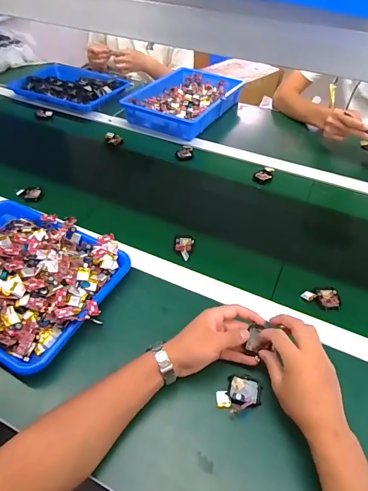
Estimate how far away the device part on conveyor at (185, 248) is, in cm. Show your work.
Edges: (184, 235), (184, 261)
Actual size ≈ 5.1 cm
Size in the image = 261 - 235 = 26 px
Focal length ≈ 340 px
Depth = focal length · actual size / size in the image = 340 · 5.1 / 26 = 66.7 cm
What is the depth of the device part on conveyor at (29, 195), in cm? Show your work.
Edges: (15, 194), (43, 194)
Actual size ≈ 6.2 cm
Size in the image = 43 - 15 = 28 px
Depth = focal length · actual size / size in the image = 340 · 6.2 / 28 = 75.3 cm
